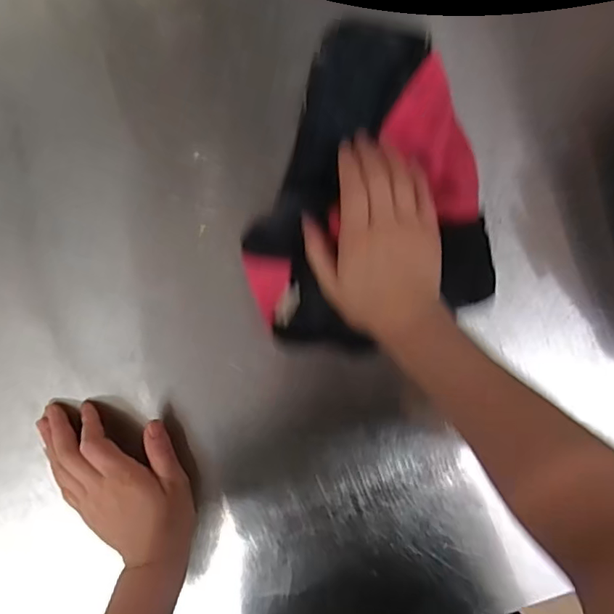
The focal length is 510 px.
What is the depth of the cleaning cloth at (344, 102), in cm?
39.9
